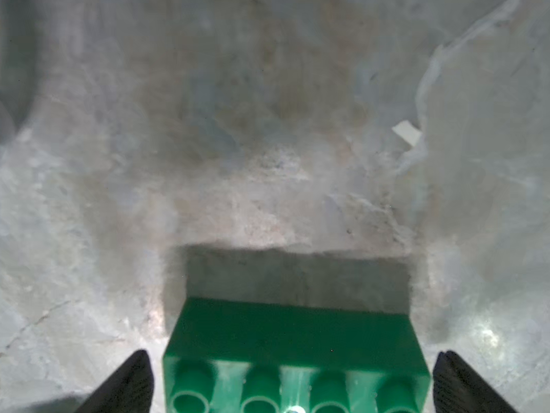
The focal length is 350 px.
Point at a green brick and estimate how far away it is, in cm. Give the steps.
Location: (265, 360)
Endpoints: (164, 379), (424, 400)
Apparent size = √((424 − 164)² + (400 − 379)²) = 261 px
Real size ≈ 6.5 cm
Distance from the camera = focal length × real size ÷ apparent size = 350 × 6.5 ÷ 261 = 8.7 cm
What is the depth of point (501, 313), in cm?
10.0
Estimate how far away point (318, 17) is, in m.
0.074
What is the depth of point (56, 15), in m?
0.074
